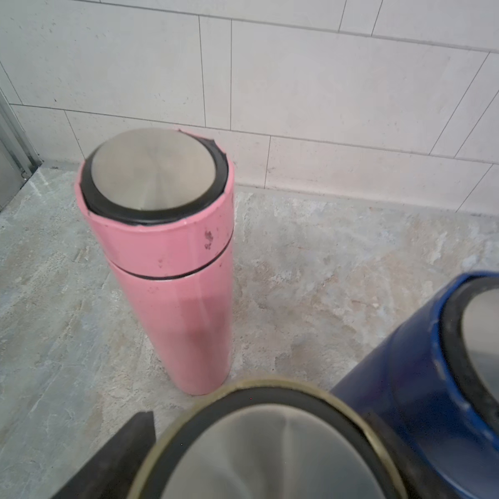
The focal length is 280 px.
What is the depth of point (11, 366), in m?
0.272
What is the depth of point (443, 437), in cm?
7.7
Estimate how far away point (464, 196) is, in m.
0.451
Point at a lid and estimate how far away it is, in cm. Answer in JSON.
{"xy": [154, 174], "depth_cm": 10.8}
